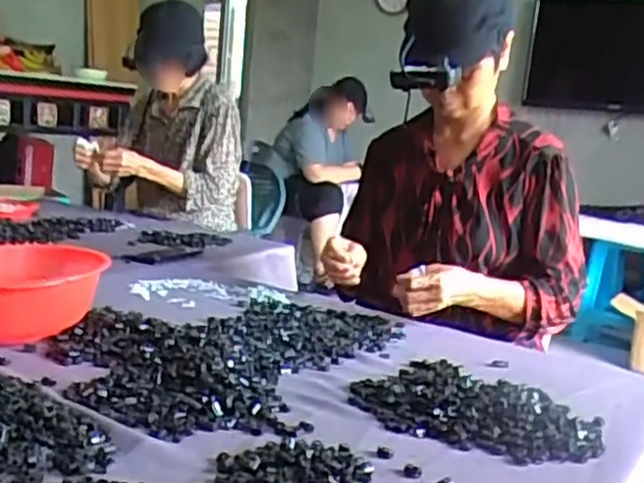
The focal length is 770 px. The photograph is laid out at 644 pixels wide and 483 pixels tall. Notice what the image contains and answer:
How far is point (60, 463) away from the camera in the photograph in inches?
24.84

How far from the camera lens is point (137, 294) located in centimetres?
122.4

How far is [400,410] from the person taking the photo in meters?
0.81

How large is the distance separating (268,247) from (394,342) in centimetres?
74.6

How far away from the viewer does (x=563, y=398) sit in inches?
36.33

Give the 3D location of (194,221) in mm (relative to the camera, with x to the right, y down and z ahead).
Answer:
(-339, -54, 2034)

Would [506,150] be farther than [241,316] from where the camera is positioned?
Yes

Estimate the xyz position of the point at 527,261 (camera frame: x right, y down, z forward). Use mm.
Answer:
(348, 34, 1308)

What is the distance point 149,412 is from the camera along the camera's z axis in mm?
746

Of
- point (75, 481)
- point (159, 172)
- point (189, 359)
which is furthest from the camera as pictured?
point (159, 172)

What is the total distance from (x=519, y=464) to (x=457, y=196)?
655 mm

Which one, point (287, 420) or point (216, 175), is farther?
point (216, 175)

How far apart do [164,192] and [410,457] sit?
55.05 inches

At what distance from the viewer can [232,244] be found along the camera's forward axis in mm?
1794

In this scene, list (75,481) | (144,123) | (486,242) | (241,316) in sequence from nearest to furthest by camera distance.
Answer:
(75,481) < (241,316) < (486,242) < (144,123)

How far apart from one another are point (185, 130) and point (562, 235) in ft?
3.57

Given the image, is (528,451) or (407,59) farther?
(407,59)

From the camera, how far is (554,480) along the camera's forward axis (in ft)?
2.37

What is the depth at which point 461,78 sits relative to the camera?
1176 millimetres

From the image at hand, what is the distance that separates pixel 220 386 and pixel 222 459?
136 millimetres

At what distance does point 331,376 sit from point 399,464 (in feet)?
0.76

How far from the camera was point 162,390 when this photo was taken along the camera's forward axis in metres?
0.80

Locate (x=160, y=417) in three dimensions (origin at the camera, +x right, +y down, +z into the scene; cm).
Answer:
(-15.7, 17.1, 73.9)
